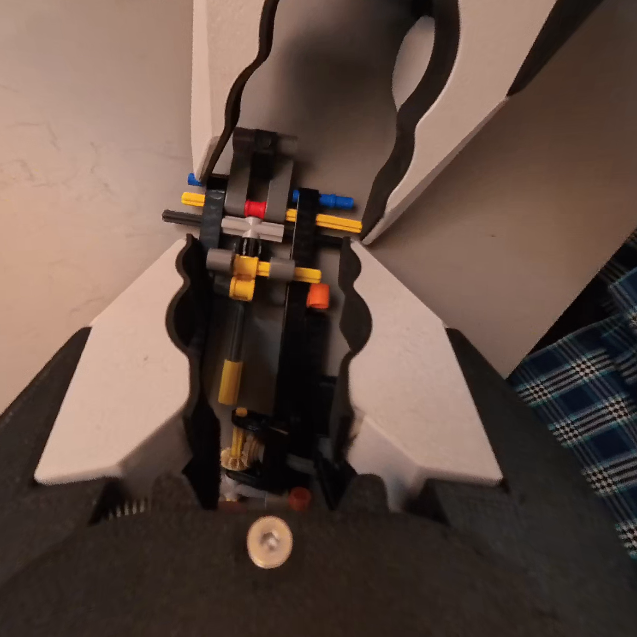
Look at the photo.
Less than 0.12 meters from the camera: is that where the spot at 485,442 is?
yes
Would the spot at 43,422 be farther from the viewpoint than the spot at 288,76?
no
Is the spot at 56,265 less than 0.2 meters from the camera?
yes
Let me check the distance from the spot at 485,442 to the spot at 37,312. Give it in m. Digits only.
0.158
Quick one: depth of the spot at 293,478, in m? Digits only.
0.142
